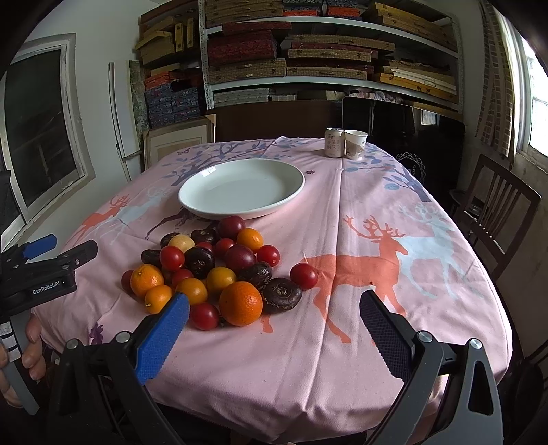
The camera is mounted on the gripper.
Confirm or deny: the dark round fruit at pixel (282, 294) is wider than 0.02 metres. Format: JSON
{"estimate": true}
how far away is the empty white plate at pixel (241, 188) from the paper cup at pixel (355, 143)
Give it in m. Format: JSON
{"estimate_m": 0.369}
Distance between the drink can at pixel (334, 142) and the dark round fruit at pixel (282, 294) please
Give it in m. Format: JSON
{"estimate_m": 0.530}
